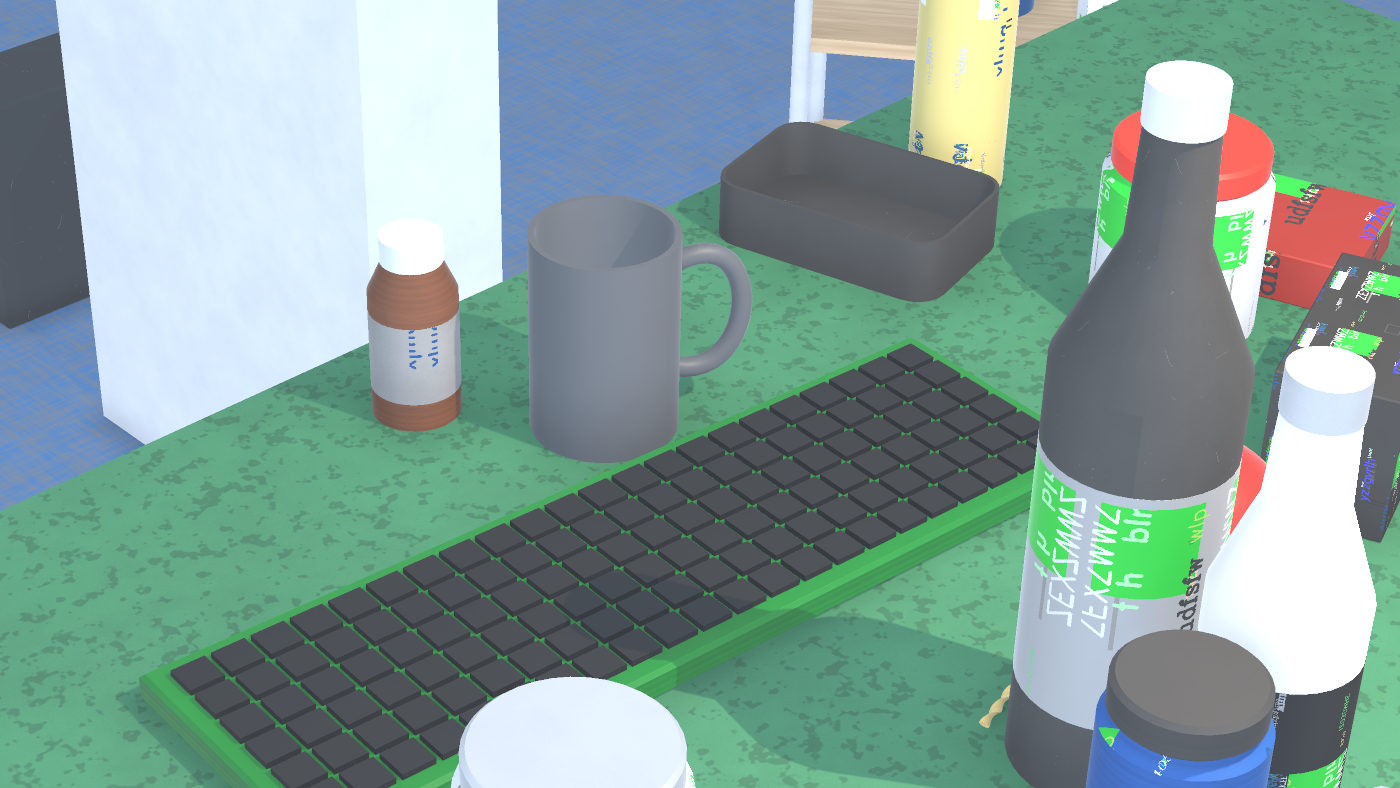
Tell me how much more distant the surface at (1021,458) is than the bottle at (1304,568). Around 313 millimetres, I think.
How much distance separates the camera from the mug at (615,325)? About 1212 millimetres.
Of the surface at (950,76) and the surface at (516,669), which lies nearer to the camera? The surface at (516,669) is the nearer one.
